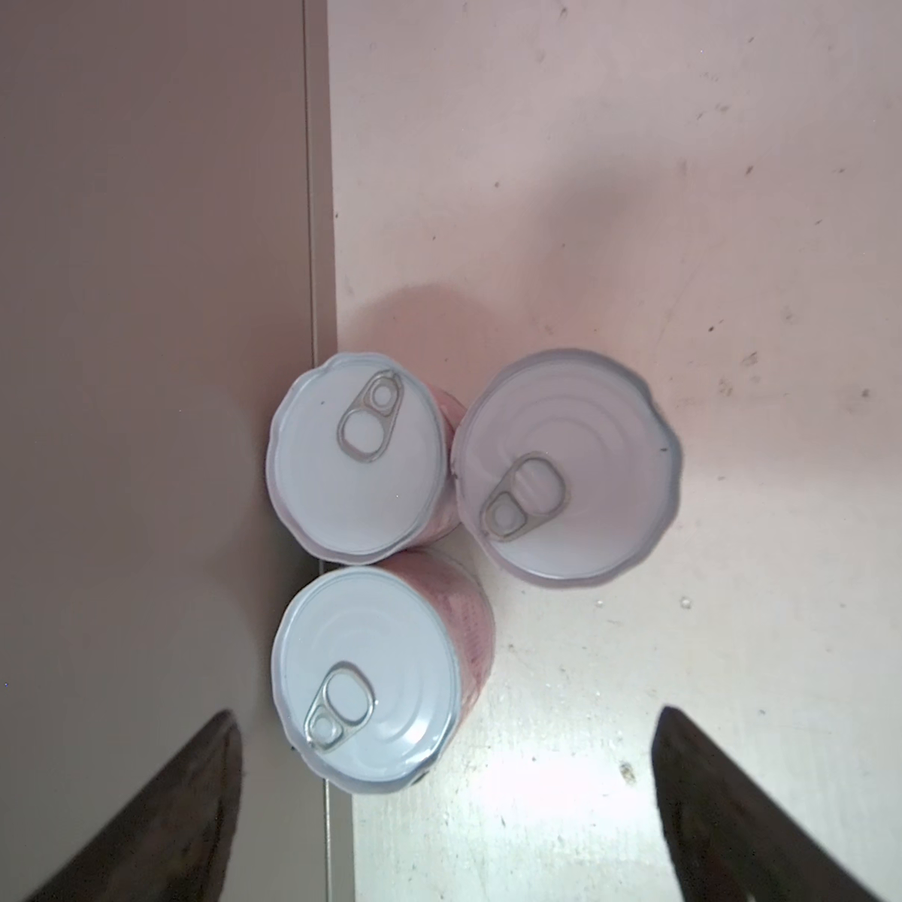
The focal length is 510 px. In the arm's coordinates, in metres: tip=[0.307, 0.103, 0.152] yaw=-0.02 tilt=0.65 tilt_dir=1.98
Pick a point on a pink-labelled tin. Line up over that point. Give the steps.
Pink-labelled tin: pixel (366, 680)
Spot straight below the gripper: (526, 606)
Gap right in the image ≈ -0.051 m
Gap up in the image ≈ -0.017 m
Image right, in the arm's axes = (cos(yaw), sin(yaw)) = (cos(-0.02), sin(-0.02)) = (1.000, -0.020)
Image up, in the arm's axes = (-sin(yaw), cos(yaw)) = (0.020, 1.000)
Move = gap right · image right + gap up · image up = -0.051 · (1.000, -0.020) + (-0.017) · (0.020, 1.000) = (-0.051, -0.016) m
Target = tip + move = (0.307, 0.103) + (-0.051, -0.016) = (0.256, 0.087) m
Distance to move = √((-0.051)² + (-0.016)²) = 0.053 m
Lined up to begin with (within 0.02 m)? 0.053 ≥ 0.02, so no
